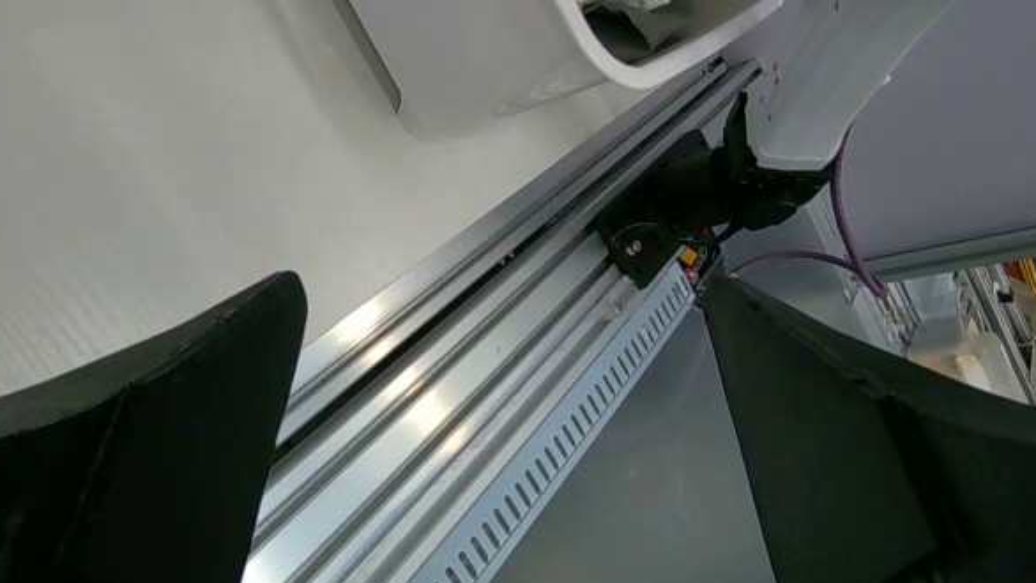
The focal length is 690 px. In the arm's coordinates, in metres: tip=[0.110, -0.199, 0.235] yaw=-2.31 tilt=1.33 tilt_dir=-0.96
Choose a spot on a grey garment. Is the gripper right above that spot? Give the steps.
Grey garment: pixel (632, 30)
Where the gripper would land: (170, 385)
Error right in the image ≈ 0.174 m
Error up in the image ≈ 0.206 m
Image right, in the arm's axes = (cos(yaw), sin(yaw)) = (cos(-2.31), sin(-2.31)) = (-0.674, -0.739)
Image up, in the arm's axes = (-sin(yaw), cos(yaw)) = (0.739, -0.674)
Move = error right × image right + error up × image up = 0.174 × (-0.674, -0.739) + 0.206 × (0.739, -0.674) = (0.035, -0.267) m
Goal = tip + move = (0.110, -0.199) + (0.035, -0.267) = (0.145, -0.466) m
Distance to move = √(0.035² + (-0.267)²) = 0.269 m
Lined up (within 0.02 m)? 0.269 ≥ 0.02, so no
